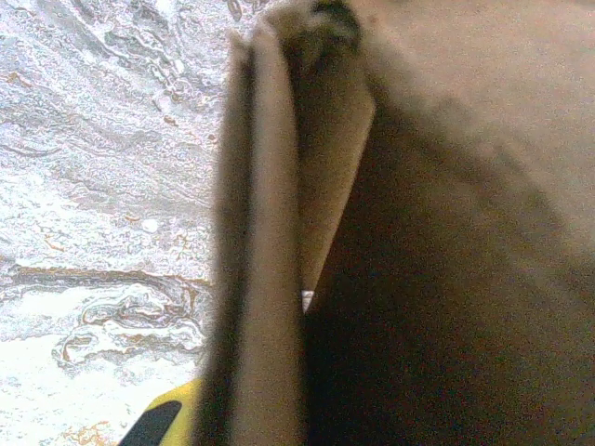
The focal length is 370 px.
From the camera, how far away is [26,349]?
9.47 inches

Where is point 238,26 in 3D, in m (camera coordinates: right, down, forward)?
(-0.054, -0.168, 0.308)

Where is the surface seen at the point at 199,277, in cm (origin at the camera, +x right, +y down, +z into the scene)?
(-8.2, 4.3, 29.2)

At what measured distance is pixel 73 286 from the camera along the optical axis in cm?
25.3

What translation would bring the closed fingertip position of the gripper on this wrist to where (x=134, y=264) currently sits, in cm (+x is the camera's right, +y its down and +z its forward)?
(-12.6, -0.5, 17.8)

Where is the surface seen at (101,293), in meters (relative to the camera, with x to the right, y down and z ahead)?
(-0.144, 0.050, 0.261)

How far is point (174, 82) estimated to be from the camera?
285mm

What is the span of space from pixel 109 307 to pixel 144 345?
0.128 feet

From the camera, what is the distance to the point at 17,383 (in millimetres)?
238

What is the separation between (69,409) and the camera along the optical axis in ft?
0.823

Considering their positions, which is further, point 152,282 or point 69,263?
point 152,282

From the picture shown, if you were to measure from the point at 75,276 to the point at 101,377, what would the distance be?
76 mm

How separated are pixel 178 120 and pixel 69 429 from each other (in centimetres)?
23.7

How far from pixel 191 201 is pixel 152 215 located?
0.103 ft

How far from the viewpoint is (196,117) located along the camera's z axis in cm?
29.2

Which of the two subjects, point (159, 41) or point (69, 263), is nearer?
point (69, 263)

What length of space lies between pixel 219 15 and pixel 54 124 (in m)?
0.155

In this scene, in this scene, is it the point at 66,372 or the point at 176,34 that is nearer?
the point at 66,372

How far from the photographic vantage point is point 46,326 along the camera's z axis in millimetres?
246

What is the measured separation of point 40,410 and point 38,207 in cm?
13.7

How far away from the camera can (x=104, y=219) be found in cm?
26.2

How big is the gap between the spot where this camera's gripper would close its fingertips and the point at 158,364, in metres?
0.228

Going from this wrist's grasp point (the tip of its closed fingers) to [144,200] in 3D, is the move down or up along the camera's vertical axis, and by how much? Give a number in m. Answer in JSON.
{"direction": "up", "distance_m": 0.053}

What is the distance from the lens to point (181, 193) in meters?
0.286
